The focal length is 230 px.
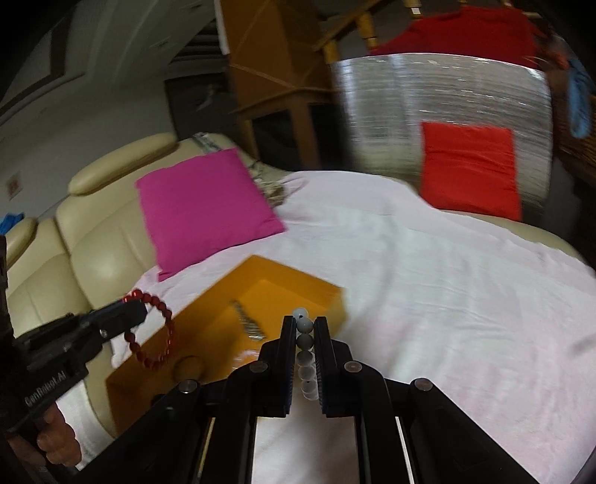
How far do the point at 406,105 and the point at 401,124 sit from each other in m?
0.10

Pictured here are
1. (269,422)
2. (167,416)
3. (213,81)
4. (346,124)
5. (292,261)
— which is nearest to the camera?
(167,416)

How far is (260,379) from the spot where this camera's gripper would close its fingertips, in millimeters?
59

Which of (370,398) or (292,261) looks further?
(292,261)

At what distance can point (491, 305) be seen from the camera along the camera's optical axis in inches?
10.33

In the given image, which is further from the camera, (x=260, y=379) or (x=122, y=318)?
(x=122, y=318)

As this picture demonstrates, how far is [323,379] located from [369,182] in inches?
27.14

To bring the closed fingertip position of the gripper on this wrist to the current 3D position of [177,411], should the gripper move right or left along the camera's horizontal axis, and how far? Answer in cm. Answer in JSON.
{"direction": "left", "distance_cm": 3.9}

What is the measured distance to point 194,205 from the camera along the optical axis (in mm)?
577

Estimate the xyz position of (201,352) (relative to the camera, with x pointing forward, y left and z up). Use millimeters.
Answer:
(319, 159, -144)

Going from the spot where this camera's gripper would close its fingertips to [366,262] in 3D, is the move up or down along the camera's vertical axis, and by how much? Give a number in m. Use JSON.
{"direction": "up", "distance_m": 0.035}

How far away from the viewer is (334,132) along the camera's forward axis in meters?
0.98

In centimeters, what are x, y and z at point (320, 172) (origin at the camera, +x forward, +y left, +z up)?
(79.7, -7.0, 33.0)

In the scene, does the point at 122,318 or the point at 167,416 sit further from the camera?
the point at 122,318

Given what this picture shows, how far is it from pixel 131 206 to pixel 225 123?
14.429 feet

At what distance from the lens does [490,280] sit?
30.4 centimetres

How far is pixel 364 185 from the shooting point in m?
0.66

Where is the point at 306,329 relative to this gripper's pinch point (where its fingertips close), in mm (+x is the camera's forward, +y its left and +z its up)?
(-8, -2, 0)

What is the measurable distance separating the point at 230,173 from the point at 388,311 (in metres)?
0.59

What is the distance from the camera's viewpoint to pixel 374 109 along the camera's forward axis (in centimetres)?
81.7

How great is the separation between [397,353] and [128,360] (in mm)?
398

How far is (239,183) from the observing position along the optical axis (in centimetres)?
64.3

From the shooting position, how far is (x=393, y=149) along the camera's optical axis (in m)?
0.89

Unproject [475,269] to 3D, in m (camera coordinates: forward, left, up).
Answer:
(0.336, -0.323, -0.014)

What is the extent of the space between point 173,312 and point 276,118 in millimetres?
921

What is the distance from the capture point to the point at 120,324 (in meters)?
0.11

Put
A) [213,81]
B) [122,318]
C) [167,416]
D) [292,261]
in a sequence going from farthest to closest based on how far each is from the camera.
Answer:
1. [213,81]
2. [292,261]
3. [122,318]
4. [167,416]
